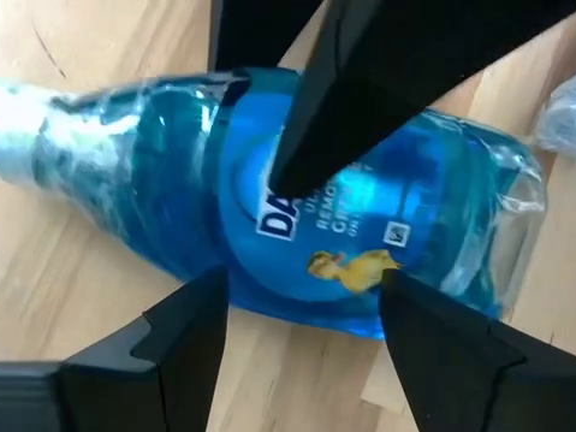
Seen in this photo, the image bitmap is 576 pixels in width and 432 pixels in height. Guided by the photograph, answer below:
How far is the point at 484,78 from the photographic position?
16.9 cm

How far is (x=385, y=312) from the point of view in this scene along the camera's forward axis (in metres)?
0.102

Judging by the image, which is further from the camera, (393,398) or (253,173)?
(393,398)

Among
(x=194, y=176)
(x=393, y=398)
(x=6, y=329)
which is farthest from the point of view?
(x=393, y=398)

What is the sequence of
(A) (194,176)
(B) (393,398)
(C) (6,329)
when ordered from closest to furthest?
(A) (194,176), (C) (6,329), (B) (393,398)

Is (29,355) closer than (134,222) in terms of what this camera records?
No

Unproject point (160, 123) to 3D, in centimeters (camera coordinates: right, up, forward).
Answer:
(-3.2, 2.3, 9.6)

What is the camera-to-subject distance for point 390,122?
8.0 centimetres

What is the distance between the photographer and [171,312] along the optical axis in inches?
2.91

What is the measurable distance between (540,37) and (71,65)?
19.6 centimetres

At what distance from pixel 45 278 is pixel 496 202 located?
14.3cm

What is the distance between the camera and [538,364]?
5.9 cm

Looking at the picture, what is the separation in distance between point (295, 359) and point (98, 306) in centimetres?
7.2

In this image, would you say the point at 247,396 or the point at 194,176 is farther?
the point at 247,396

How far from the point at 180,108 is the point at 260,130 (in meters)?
0.021

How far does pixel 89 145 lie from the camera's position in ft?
0.320

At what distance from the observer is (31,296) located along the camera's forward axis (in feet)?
0.418

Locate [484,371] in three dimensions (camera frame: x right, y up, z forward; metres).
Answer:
(0.032, -0.025, 0.063)

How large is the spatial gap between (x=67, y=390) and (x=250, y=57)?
0.356 feet

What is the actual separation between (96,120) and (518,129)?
0.537 ft

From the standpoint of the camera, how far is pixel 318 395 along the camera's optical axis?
141 mm

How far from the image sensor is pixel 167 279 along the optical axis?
136 mm

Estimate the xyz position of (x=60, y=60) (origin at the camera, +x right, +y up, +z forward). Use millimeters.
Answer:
(-83, 56, 138)
